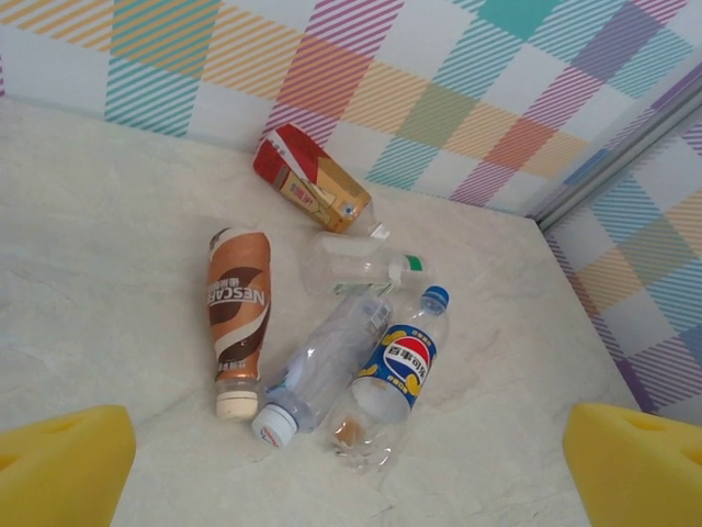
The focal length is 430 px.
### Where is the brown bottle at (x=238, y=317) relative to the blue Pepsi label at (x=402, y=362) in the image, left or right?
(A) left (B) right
A

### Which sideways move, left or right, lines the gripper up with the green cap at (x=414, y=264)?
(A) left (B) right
B

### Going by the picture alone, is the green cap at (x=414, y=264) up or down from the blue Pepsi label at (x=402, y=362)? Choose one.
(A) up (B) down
A

